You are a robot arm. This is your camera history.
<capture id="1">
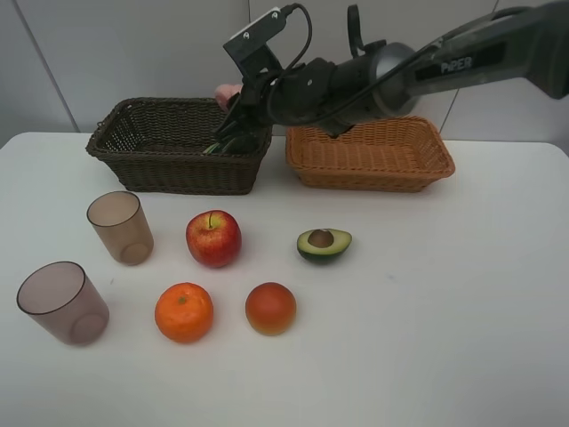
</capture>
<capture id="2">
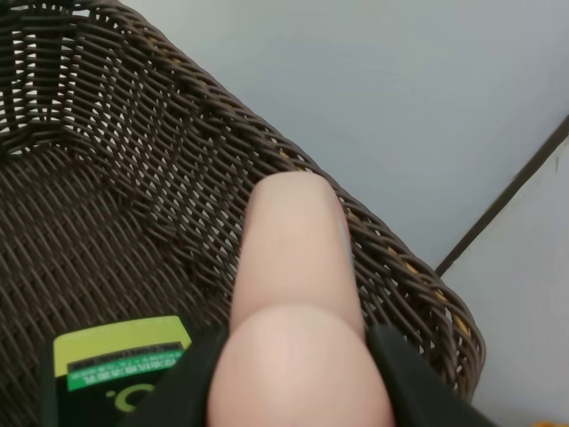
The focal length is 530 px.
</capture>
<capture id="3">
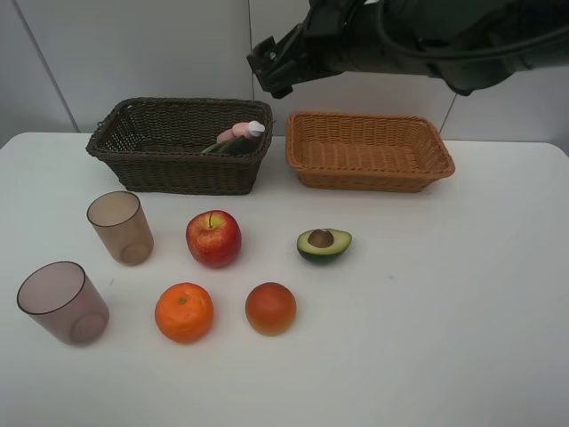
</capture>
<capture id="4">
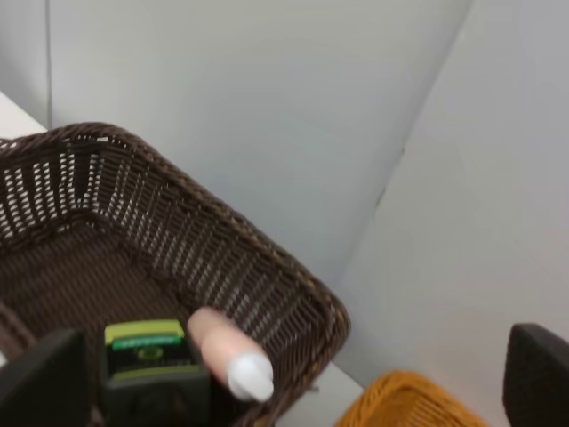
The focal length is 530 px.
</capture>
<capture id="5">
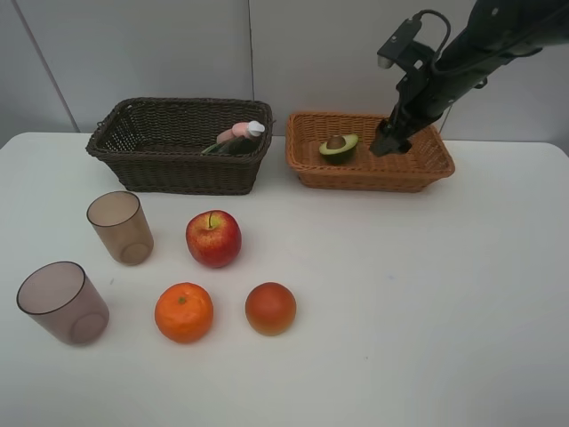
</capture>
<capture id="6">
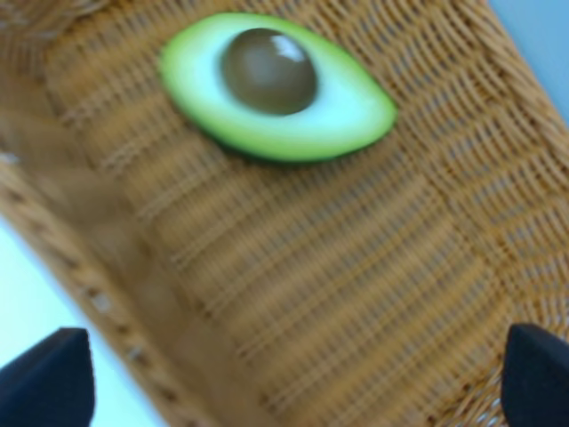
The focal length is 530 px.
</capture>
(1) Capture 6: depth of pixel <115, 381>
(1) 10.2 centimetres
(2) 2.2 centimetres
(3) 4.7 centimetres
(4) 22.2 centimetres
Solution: 4
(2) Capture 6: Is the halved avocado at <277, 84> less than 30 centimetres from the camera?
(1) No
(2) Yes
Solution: 2
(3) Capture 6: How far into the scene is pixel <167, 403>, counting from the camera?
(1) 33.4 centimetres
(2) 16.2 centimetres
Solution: 2
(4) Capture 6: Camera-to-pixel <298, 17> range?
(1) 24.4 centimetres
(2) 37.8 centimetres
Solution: 1
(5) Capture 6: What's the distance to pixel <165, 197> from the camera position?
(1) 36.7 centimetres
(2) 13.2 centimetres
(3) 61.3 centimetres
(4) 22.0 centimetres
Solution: 4
